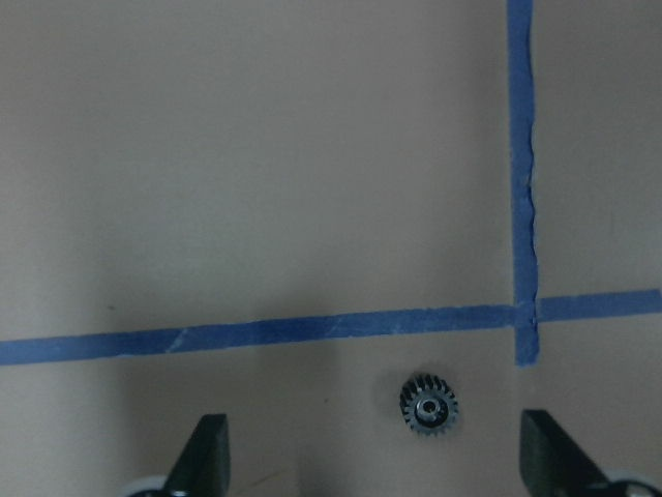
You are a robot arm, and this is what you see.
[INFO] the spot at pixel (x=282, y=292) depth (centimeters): 19.5
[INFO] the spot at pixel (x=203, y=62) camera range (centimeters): 18.3
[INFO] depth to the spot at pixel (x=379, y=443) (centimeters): 20.2
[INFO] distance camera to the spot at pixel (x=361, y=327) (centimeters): 19.6
